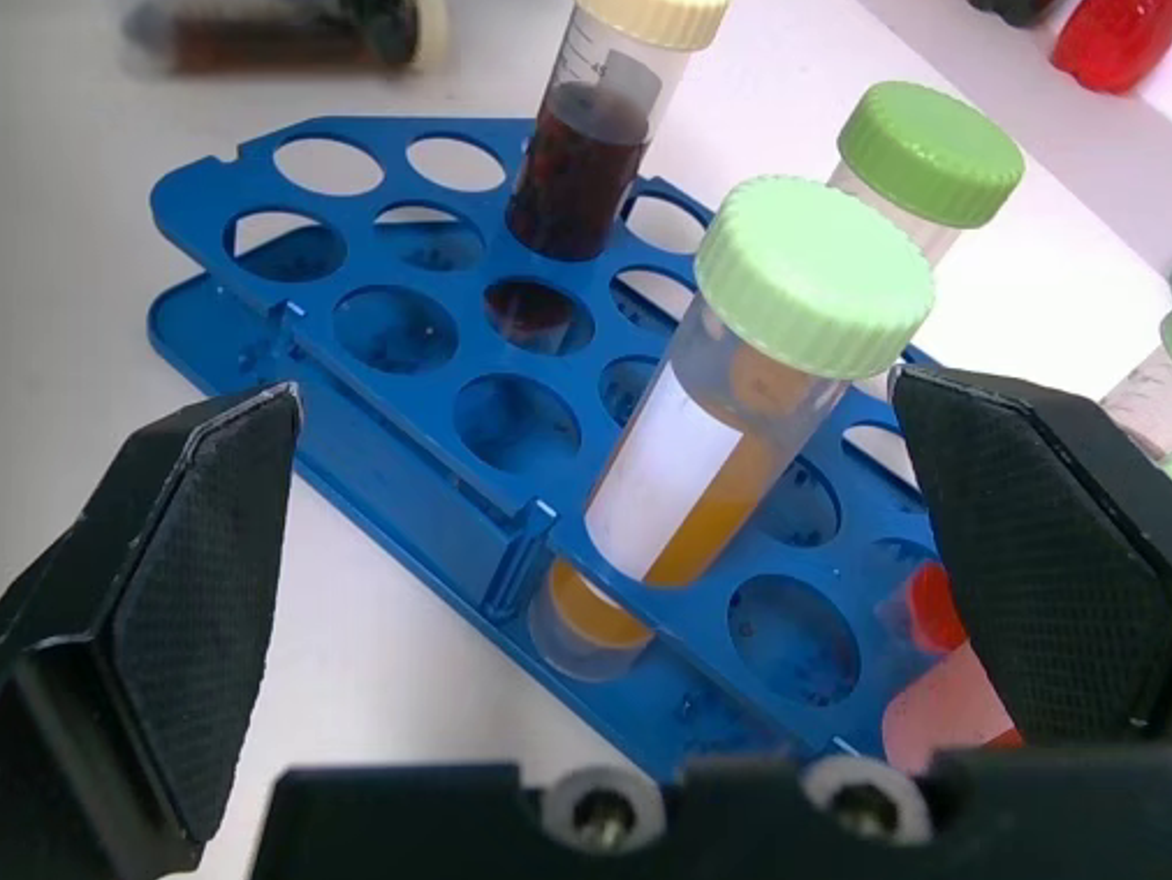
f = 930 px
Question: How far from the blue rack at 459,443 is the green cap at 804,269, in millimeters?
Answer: roughly 88 millimetres

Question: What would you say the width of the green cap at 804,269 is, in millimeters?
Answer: roughly 31 millimetres

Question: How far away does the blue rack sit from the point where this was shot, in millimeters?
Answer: roughly 191 millimetres

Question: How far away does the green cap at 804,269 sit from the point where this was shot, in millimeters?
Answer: roughly 124 millimetres

